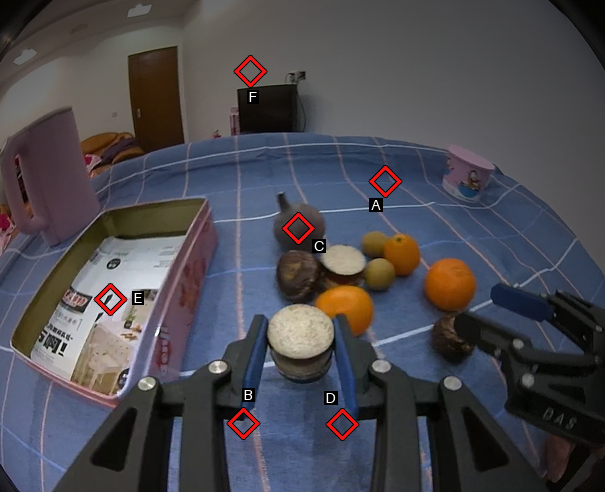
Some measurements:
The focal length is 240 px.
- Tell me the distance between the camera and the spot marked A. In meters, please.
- 0.399 metres
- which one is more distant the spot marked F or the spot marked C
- the spot marked F
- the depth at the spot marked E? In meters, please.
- 0.165 metres
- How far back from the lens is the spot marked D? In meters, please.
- 0.104 metres
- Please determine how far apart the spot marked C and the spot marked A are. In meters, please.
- 0.264 metres
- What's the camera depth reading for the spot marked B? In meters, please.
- 0.103 metres
